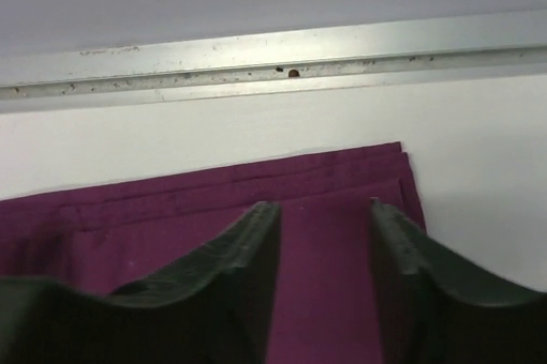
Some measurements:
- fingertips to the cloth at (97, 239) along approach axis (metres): 0.026
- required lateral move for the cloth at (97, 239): left
